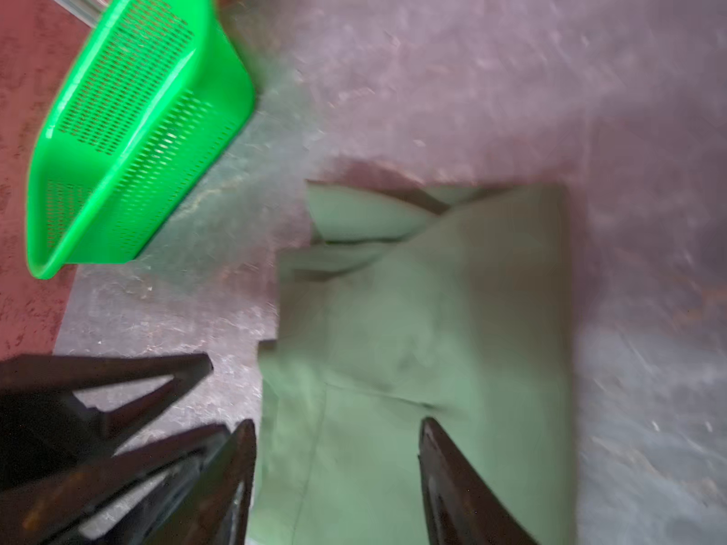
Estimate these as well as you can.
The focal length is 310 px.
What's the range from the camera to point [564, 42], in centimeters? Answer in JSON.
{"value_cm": 21.4}

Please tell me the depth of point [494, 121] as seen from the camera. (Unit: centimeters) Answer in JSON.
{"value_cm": 22.6}

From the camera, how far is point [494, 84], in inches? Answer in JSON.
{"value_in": 9.1}

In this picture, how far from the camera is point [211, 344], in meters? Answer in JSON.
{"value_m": 0.316}

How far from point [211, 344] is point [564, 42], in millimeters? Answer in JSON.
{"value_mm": 381}

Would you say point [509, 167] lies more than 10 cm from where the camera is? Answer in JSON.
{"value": true}

